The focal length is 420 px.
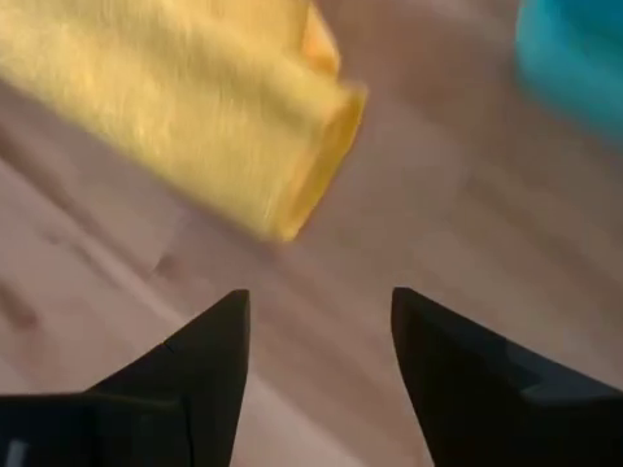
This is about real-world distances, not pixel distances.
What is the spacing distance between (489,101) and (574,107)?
2.8cm

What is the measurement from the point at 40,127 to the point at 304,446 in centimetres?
20.3

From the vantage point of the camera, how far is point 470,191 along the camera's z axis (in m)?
0.166

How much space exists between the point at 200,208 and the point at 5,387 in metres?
0.162

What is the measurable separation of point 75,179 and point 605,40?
22.8 cm

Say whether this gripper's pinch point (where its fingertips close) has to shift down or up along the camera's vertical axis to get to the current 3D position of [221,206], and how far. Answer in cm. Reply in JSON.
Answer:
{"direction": "up", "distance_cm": 3.1}

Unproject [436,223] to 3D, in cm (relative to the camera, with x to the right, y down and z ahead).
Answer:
(4.9, -0.4, 16.9)

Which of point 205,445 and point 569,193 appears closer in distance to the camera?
point 205,445

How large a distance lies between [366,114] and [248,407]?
141mm

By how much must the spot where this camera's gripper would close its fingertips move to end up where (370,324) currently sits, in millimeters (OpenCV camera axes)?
(21, 19, 69)

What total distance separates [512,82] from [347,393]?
0.141 meters

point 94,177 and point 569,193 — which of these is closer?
point 569,193

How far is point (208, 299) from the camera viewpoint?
194 millimetres

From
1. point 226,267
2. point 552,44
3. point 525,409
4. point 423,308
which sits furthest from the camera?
point 226,267

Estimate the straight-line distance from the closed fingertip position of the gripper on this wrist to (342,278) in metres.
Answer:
0.070

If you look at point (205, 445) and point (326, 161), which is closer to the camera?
point (205, 445)

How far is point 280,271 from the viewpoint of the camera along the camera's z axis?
18.5cm

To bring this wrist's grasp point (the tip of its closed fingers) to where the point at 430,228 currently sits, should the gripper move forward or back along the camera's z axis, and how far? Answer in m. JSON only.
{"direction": "forward", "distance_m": 0.060}

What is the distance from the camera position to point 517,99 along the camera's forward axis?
159 millimetres

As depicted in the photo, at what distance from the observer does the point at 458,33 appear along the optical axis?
0.161 m

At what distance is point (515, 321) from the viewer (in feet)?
0.545

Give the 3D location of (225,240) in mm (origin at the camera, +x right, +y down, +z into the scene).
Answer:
(-39, 3, 189)

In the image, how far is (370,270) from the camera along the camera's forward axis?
17.6cm

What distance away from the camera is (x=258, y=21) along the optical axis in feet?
0.571

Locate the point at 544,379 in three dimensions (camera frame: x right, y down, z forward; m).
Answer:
(0.034, 0.021, 0.063)

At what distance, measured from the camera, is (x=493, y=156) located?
163 millimetres

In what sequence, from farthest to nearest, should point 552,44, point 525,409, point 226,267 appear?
point 226,267 → point 552,44 → point 525,409
